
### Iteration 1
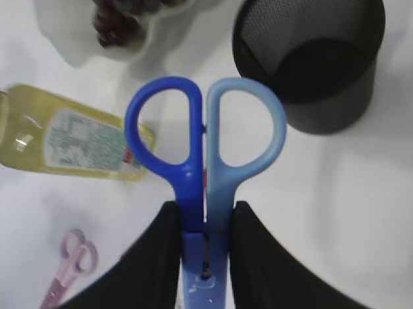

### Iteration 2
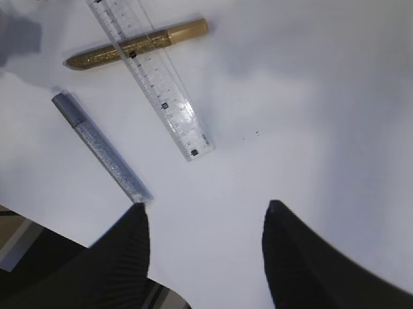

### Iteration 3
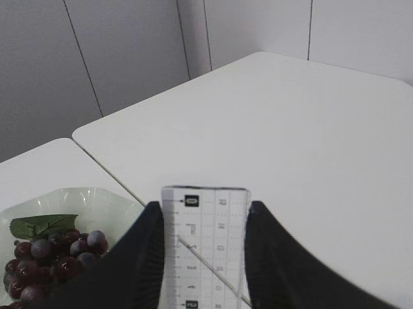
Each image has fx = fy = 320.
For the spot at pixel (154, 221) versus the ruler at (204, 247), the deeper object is the ruler at (204, 247).
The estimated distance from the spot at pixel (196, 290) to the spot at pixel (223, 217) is 3.7 centimetres.
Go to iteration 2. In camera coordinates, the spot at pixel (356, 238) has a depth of 29.0 centimetres.
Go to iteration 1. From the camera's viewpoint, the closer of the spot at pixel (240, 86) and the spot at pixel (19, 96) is the spot at pixel (240, 86).
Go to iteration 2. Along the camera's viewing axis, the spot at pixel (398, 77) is 25.5 centimetres out.
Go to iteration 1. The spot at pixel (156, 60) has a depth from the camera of 35.3 centimetres.
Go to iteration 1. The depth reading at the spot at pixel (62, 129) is 23.8 centimetres.
